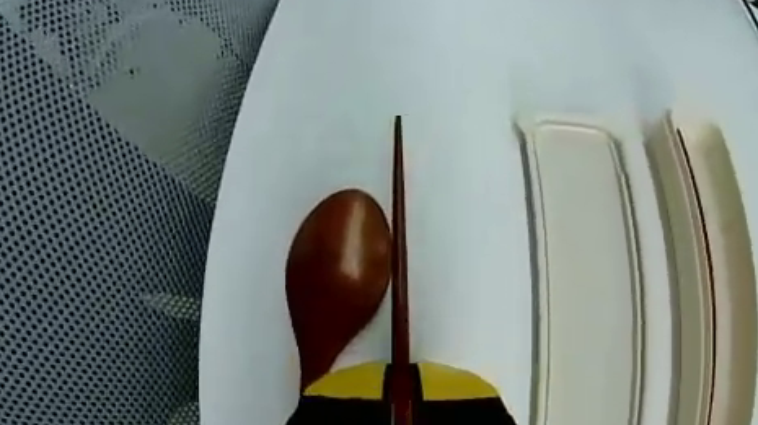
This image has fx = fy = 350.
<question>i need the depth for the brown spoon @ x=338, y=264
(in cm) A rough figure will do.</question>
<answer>13 cm</answer>
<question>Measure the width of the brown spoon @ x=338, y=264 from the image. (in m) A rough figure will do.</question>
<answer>0.04 m</answer>
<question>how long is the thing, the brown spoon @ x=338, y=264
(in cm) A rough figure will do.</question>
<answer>6 cm</answer>
